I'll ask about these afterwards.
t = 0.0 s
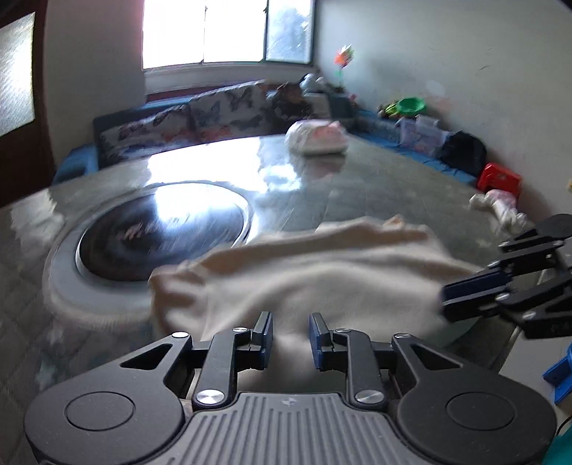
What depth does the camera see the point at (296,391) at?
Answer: 12.9 cm.
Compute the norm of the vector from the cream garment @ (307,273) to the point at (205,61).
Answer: 292.3 cm.
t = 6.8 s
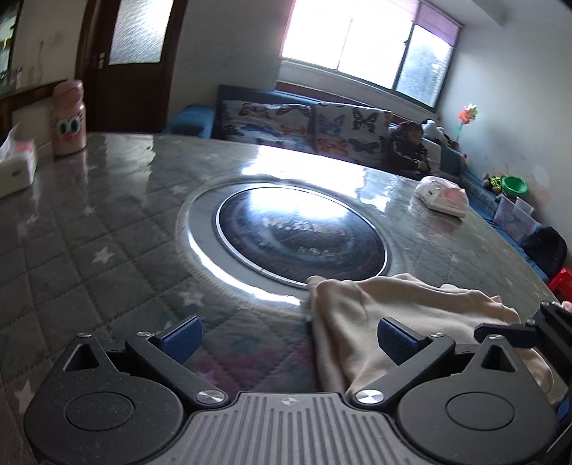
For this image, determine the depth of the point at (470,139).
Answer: 229.4 cm.
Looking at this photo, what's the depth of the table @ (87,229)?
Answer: 25.2 cm.
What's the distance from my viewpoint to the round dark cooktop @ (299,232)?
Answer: 34.9 cm.
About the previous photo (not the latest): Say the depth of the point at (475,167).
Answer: 161.2 cm.
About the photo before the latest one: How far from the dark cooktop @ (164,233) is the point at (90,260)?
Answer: 9.9 cm.
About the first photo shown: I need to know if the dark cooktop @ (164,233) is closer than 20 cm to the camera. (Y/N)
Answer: N.
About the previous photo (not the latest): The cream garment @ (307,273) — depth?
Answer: 20.1 cm.
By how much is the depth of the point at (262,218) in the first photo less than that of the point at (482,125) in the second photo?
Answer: 176.5 cm.
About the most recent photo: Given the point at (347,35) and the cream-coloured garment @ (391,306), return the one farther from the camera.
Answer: The point at (347,35).
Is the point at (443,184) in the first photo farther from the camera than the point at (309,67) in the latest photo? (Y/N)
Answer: N.
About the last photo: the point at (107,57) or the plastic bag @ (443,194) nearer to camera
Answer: The plastic bag @ (443,194).
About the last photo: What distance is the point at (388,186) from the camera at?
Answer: 60.1 cm.
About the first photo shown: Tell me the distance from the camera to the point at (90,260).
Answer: 25.8 cm.
